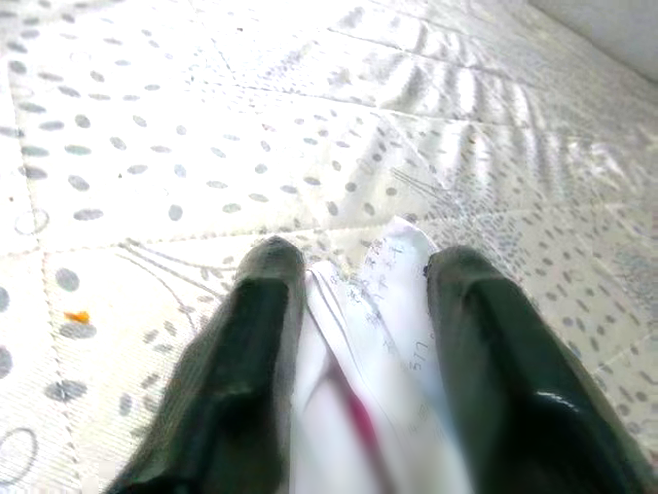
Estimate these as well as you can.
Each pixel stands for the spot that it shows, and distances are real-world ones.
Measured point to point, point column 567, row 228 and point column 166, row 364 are 28.8 centimetres apart.
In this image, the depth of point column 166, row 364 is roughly 12.3 centimetres.
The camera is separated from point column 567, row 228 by 30.0 centimetres.
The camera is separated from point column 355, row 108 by 27.6 centimetres.
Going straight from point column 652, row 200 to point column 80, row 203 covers 53.5 centimetres.
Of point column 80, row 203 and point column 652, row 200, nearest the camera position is point column 80, row 203.
